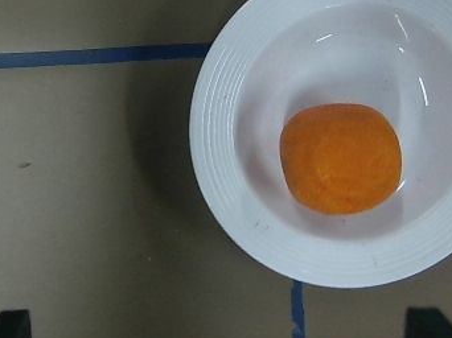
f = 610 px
(1) The orange at pixel (341, 155) is bigger than the plate at pixel (377, 31) in real life: true or false?
Solution: false
(2) Which would be harder to squeeze onto a nearly full shelf, the plate at pixel (377, 31) or the orange at pixel (341, 155)?
Solution: the plate
